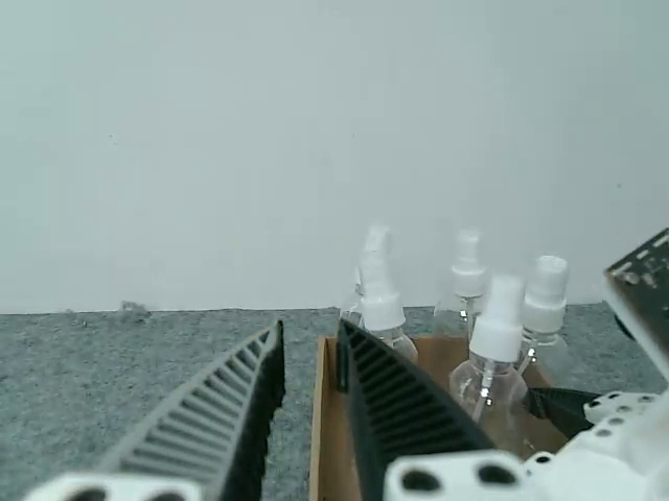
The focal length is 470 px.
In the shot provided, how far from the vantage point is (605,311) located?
0.545m

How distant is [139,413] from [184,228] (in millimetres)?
204

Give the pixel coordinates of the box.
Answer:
[324, 418]

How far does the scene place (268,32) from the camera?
444 mm

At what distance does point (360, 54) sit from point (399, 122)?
7.5 cm

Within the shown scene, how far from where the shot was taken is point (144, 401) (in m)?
0.412

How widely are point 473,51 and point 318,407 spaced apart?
14.03 inches

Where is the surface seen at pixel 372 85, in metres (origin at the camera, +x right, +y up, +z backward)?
(0.038, 0.165, -0.462)

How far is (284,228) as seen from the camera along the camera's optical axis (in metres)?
0.521

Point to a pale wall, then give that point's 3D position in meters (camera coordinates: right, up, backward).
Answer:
[314, 125], at (-0.020, 0.129, -0.477)

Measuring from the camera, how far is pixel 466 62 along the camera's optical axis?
455mm

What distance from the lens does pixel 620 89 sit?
0.465 meters

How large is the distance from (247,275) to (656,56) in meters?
0.472

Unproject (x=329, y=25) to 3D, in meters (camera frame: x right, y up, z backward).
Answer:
(-0.004, 0.213, -0.442)

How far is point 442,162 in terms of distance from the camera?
0.494 metres

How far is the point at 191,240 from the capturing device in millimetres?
525
